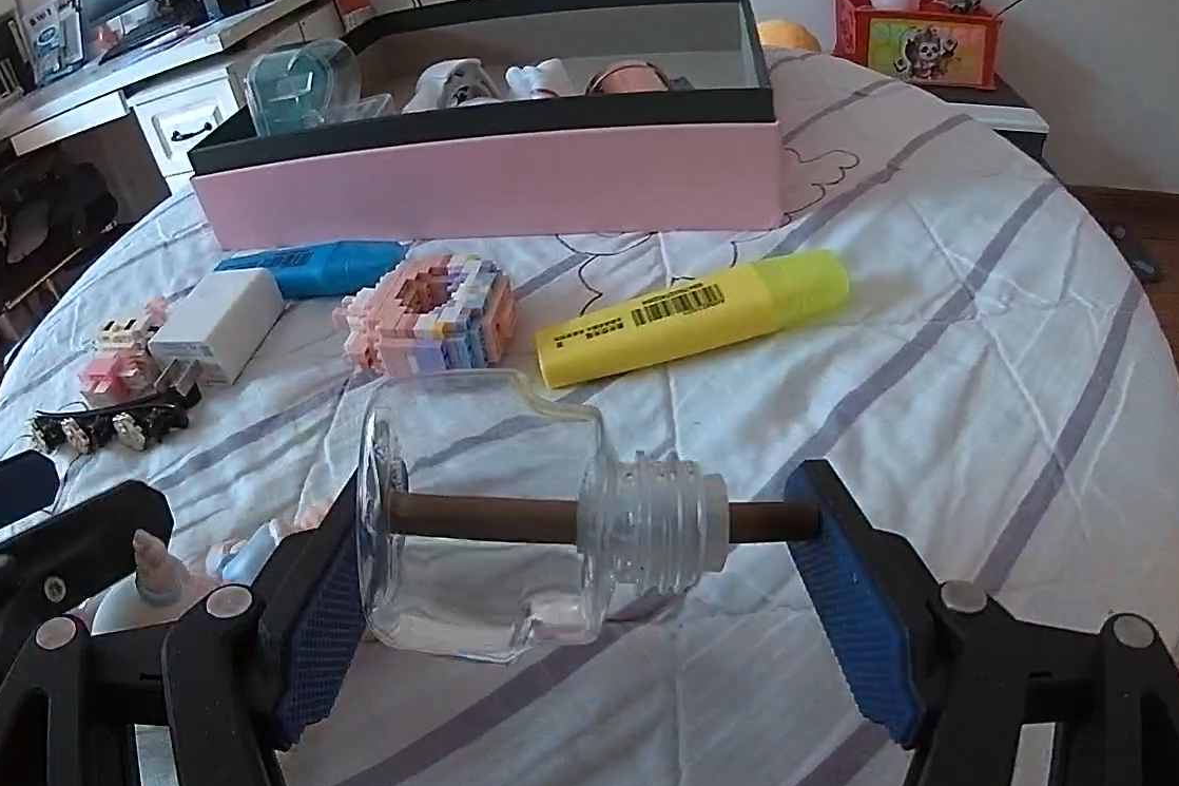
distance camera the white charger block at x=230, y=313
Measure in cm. 22.5 cm.
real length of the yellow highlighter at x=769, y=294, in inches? 4.0 in.
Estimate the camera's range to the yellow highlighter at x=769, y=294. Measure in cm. 19.7 cm.
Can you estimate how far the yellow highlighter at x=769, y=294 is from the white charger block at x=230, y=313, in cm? 19.7 cm.
